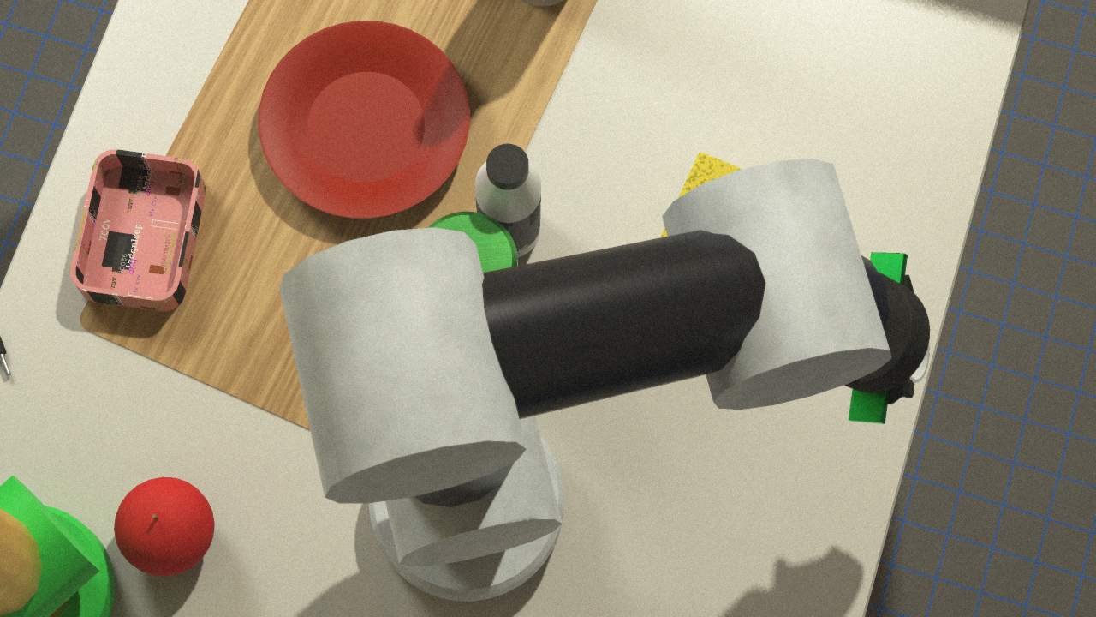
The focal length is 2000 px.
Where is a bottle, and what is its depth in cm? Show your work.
Pixel: (511, 194)
Edge pixels: (476, 200), (540, 200)
Size in pixels = 540 - 476 = 64 px
Actual size ≈ 4.6 cm
Depth = focal length * actual size / size in pixels = 2000 * 4.6 / 64 = 143.8 cm
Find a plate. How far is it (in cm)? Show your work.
Pixel: (364, 119)
Edge pixels: (264, 152), (463, 86)
Size in pixels = sqrt((463 - 264)^2 + (152 - 86)^2) = 210 px
Actual size ≈ 16.2 cm
Depth = focal length * actual size / size in pixels = 2000 * 16.2 / 210 = 154.3 cm
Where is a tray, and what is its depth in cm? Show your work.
Pixel: (138, 230)
Edge pixels: (123, 306), (153, 154)
Size in pixels = sqrt((153 - 123)^2 + (306 - 154)^2) = 155 px
Actual size ≈ 12.0 cm
Depth = focal length * actual size / size in pixels = 2000 * 12.0 / 155 = 154.8 cm
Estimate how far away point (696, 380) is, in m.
1.512
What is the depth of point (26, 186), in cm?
253.2
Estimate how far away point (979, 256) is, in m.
2.521
